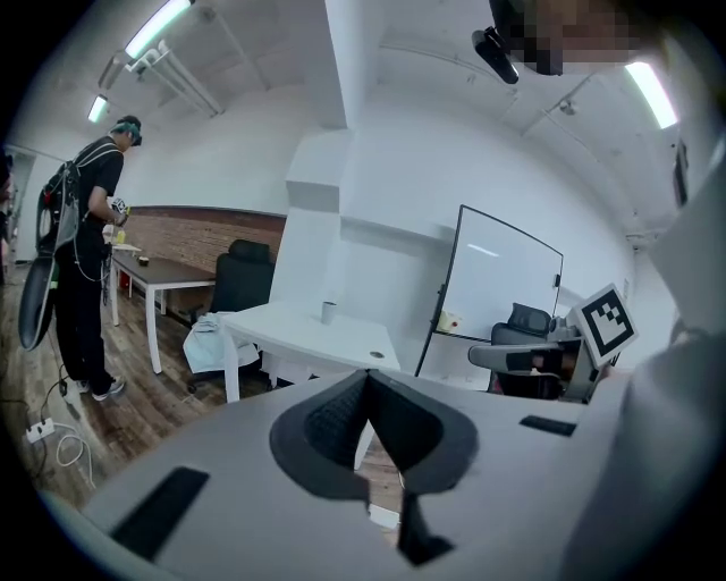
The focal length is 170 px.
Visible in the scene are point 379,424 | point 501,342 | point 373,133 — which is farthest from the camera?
point 373,133

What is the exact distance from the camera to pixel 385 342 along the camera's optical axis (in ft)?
2.94

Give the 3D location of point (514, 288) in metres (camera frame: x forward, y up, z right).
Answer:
(1.050, -0.008, 1.127)

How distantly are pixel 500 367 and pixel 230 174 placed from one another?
2189mm

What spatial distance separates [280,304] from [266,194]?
97.2 cm

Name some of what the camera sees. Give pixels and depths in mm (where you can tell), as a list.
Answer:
- white table (342, 339): 800 mm
- person (85, 267)
- small pale cup (330, 312): 929 mm

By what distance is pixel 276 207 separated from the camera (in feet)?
4.10

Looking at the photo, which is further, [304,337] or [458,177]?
[458,177]

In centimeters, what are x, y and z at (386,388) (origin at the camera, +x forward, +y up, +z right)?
(8.5, -5.5, 1.2)

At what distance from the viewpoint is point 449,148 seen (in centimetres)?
115.1

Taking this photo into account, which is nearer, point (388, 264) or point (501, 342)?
point (501, 342)

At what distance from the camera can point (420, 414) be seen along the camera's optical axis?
62 millimetres

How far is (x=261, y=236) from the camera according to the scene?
4.611 feet

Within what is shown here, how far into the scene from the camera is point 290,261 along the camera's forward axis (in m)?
1.22

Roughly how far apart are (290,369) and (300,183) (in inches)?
56.47

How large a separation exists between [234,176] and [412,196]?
1669 millimetres

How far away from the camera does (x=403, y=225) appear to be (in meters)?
1.20

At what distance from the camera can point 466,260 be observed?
1.04 m
